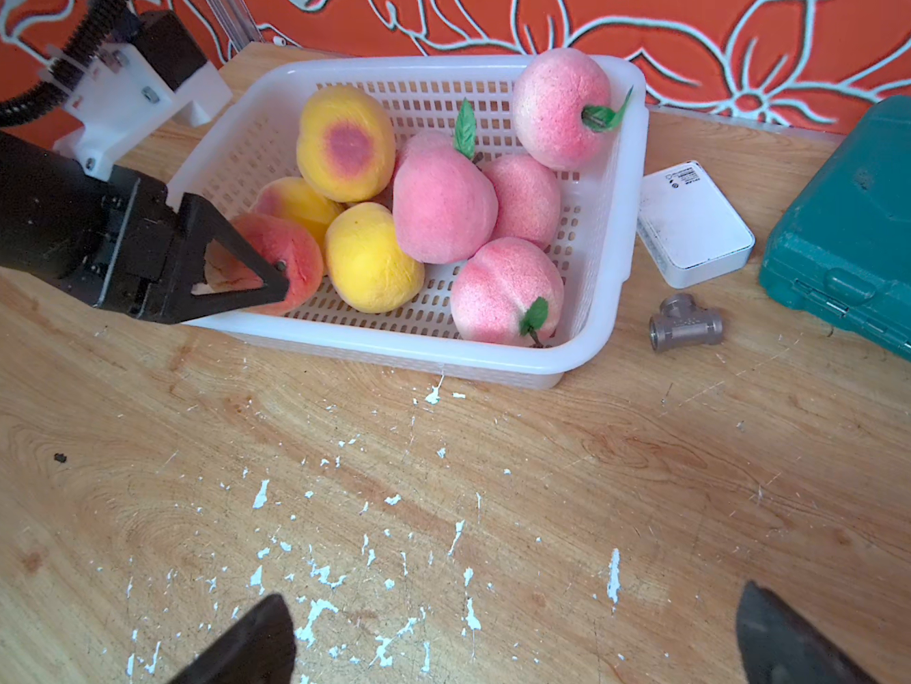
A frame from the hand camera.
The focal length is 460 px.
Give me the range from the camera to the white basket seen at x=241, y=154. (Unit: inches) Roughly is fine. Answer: 16 in
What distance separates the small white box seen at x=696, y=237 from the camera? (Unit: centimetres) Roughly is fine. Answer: 37 cm
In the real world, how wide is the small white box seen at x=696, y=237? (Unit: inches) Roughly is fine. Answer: 3 in
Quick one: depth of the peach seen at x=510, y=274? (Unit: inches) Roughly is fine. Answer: 12 in
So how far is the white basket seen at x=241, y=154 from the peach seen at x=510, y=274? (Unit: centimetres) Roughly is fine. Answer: 28 cm
